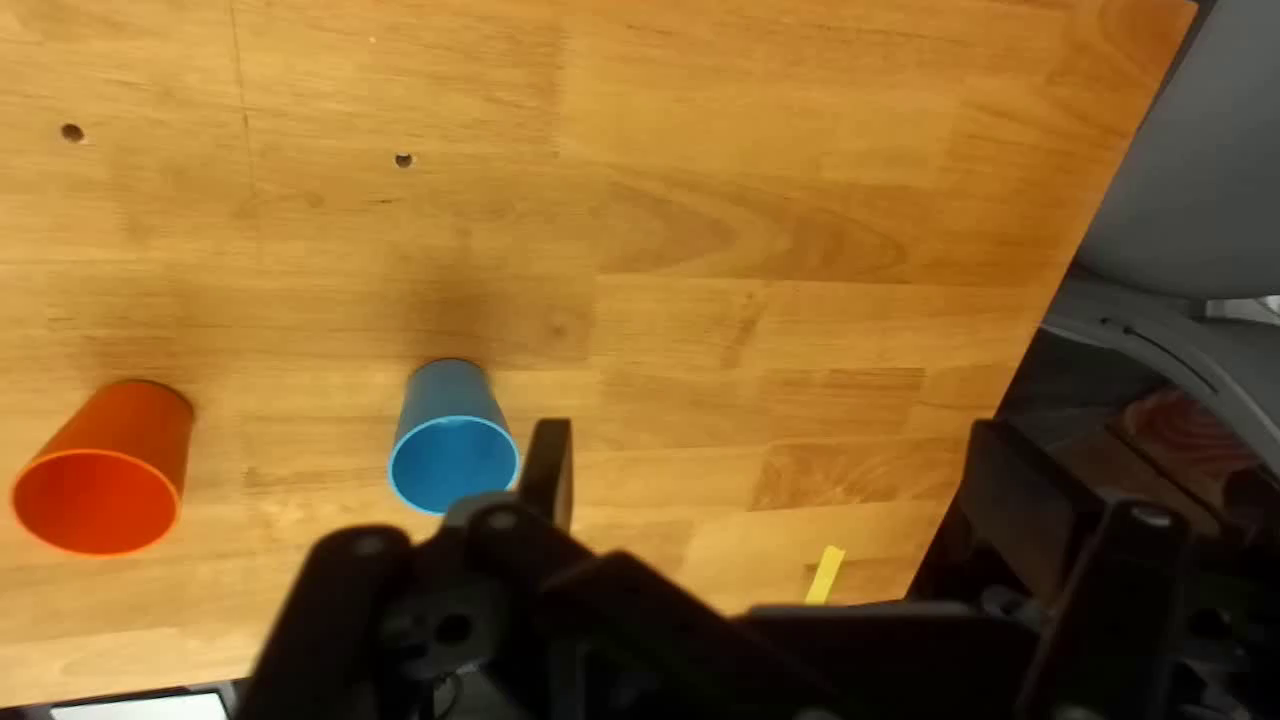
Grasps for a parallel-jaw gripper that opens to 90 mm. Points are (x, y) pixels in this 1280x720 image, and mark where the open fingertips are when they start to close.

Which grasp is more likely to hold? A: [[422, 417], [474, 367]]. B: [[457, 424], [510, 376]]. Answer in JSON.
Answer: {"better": "B", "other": "slips"}

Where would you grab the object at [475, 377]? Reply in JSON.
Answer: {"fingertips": [[375, 414], [518, 396]]}

